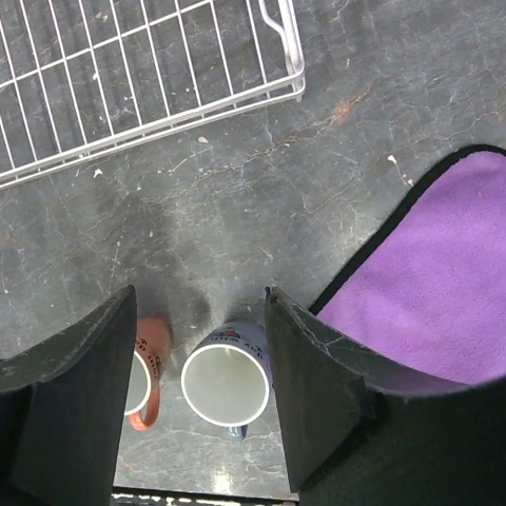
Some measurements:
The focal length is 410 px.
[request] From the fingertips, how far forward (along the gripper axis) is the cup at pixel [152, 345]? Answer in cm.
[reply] 8.2 centimeters
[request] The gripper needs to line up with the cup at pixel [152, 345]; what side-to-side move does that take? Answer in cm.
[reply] 4.3 centimeters to the left
